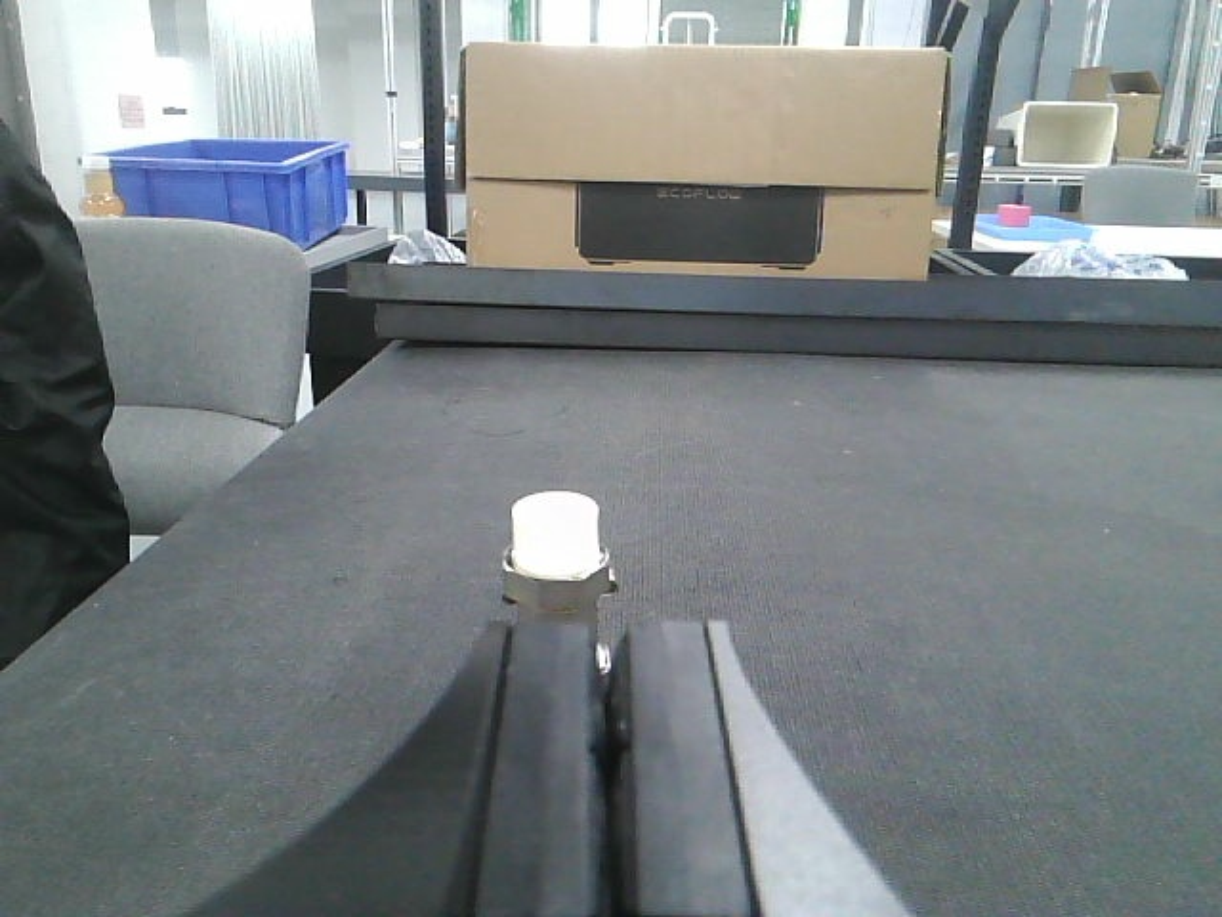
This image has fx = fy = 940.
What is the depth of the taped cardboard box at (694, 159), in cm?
88.9
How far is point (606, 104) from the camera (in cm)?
88.1
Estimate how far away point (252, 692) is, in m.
0.385
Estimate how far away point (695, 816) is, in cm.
7.6
